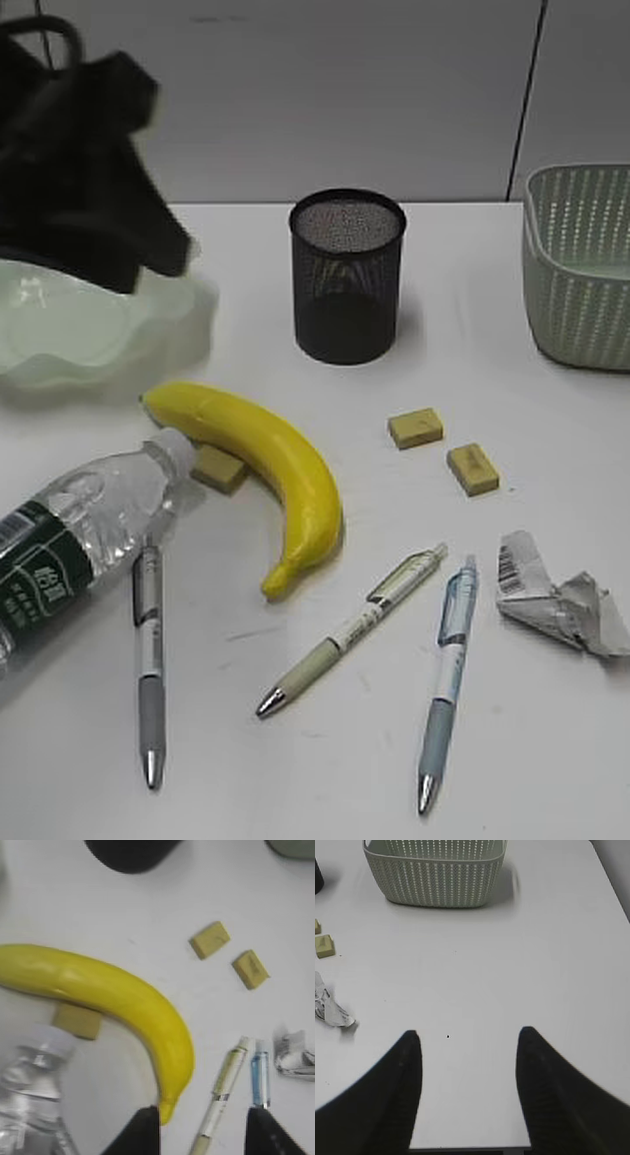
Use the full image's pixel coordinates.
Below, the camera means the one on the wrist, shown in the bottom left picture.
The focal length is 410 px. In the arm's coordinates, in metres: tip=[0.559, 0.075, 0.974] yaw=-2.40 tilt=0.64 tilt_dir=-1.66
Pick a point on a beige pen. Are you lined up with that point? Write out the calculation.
Beige pen: pixel (210, 1118)
Spot straight below the gripper: (63, 1084)
Offset right in the image ≈ 0.123 m
Offset up in the image ≈ -0.034 m
Image right, in the arm's axes = (cos(yaw), sin(yaw)) = (cos(-2.40), sin(-2.40)) = (-0.737, -0.675)
Image up, in the arm's axes = (-sin(yaw), cos(yaw)) = (0.675, -0.737)
Move = offset right × image right + offset up × image up = 0.123 × (-0.737, -0.675) + (-0.034) × (0.675, -0.737) = (-0.114, -0.058) m
Goal = tip + move = (0.559, 0.075) + (-0.114, -0.058) = (0.445, 0.017) m
Length of the move = √((-0.114)² + (-0.058)²) = 0.128 m
Lined up (within 0.02 m)? 0.128 ≥ 0.02, so no
